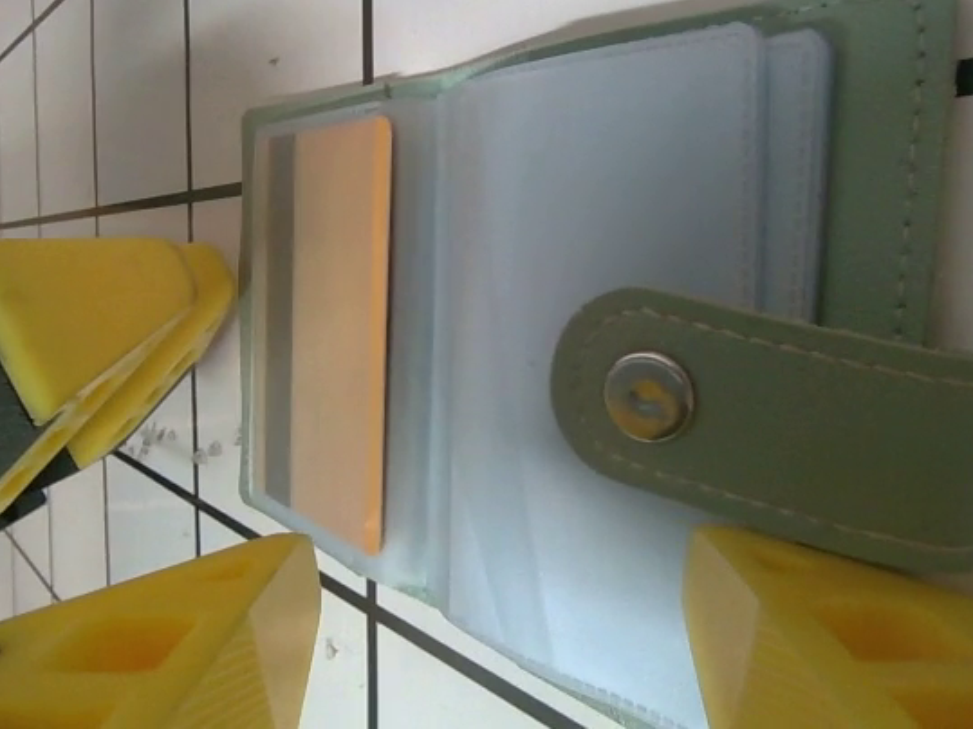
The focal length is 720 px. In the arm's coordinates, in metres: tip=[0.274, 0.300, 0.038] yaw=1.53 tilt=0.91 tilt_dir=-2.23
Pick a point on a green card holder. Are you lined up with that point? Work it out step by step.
Green card holder: at (838, 435)
Going straight down, the gripper lands at: (574, 541)
Gap right in the picture ≈ 0.037 m
Gap up in the picture ≈ 0.019 m
Picture right, in the arm's axes = (cos(yaw), sin(yaw)) = (cos(1.53), sin(1.53)) = (0.041, 0.999)
Picture up, in the arm's axes = (-sin(yaw), cos(yaw)) = (-0.999, 0.041)
Move = gap right × picture right + gap up × picture up = 0.037 × (0.041, 0.999) + 0.019 × (-0.999, 0.041) = (-0.017, 0.038) m
New position = tip + move = (0.274, 0.300) + (-0.017, 0.038) = (0.257, 0.338) m
Length of the move = √((-0.017)² + 0.038²) = 0.042 m
Lined up (within 0.02 m)? 0.042 ≥ 0.02, so no
